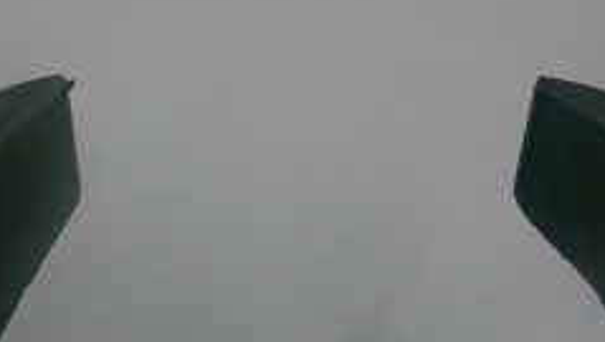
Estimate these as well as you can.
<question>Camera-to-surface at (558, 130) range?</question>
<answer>It's roughly 3.6 in from the lens.</answer>
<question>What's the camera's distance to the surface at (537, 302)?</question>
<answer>About 7.3 in.</answer>
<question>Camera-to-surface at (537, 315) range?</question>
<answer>Roughly 7.1 in.</answer>
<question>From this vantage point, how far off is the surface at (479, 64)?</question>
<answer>Estimated at 10.6 in.</answer>
